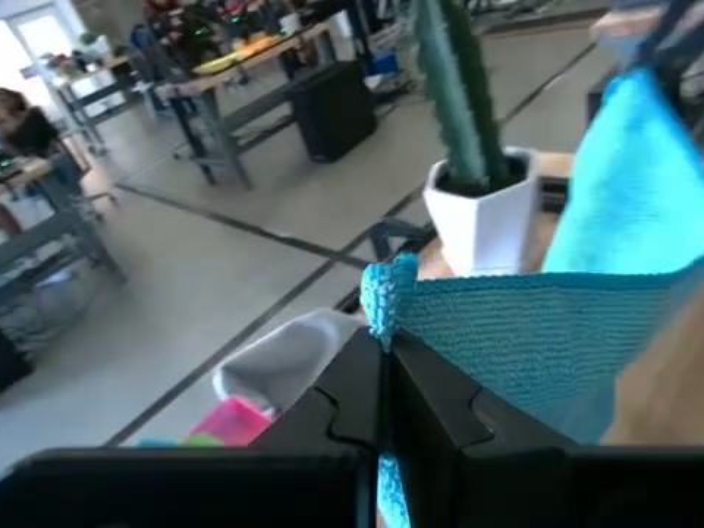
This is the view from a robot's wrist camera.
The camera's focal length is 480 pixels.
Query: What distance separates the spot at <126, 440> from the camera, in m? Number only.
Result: 1.80
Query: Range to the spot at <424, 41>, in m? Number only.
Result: 0.54
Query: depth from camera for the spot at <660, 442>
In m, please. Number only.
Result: 0.40
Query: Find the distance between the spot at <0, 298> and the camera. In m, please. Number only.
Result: 2.41
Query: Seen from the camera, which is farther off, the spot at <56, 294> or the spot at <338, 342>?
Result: spot at <56, 294>
